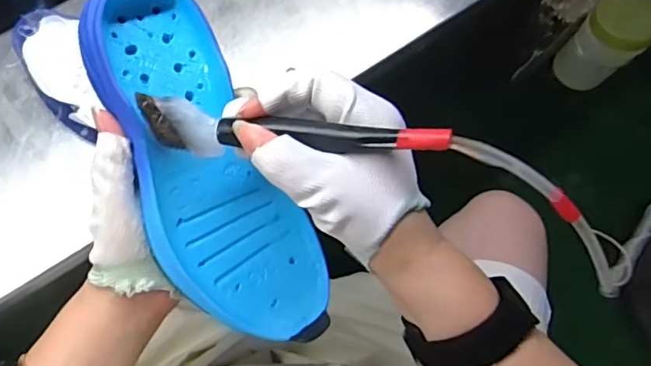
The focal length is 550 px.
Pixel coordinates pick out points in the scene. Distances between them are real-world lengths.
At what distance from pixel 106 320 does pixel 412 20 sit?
0.414 metres

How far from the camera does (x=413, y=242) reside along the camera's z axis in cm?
28.9

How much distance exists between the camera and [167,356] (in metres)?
0.537

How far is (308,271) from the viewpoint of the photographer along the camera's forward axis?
350 mm

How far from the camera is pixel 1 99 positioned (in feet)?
1.655

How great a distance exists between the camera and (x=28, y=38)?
1.604 feet

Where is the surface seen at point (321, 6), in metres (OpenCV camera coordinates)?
(-0.005, -0.186, 0.563)

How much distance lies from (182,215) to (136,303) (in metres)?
0.058

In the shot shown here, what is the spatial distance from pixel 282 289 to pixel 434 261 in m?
0.101

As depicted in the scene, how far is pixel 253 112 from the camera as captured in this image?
0.282 meters

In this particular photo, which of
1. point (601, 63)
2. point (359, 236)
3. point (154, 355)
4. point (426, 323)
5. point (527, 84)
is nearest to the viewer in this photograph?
point (359, 236)

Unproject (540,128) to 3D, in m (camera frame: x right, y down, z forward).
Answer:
(0.556, -0.148, 1.474)

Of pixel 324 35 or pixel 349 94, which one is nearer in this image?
pixel 349 94

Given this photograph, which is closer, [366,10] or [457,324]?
[457,324]

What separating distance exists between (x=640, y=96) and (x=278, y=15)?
0.933 metres

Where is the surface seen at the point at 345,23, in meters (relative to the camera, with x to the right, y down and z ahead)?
(0.020, -0.166, 0.560)

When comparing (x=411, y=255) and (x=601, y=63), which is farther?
(x=601, y=63)

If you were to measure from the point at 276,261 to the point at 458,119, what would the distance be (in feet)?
1.722

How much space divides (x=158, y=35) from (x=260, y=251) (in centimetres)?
14.8

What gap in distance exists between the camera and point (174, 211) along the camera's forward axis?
324 mm

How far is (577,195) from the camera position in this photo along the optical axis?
4.446 ft

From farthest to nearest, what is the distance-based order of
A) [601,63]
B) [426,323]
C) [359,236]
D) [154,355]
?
[601,63], [154,355], [426,323], [359,236]

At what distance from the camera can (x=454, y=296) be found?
0.291 metres
